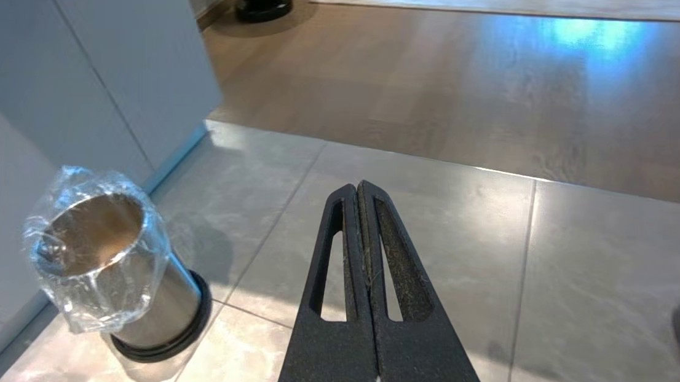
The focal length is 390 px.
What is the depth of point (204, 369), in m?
0.780
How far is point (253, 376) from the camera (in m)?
0.761
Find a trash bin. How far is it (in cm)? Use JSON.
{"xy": [123, 289], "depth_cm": 62.9}
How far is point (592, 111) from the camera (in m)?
1.148
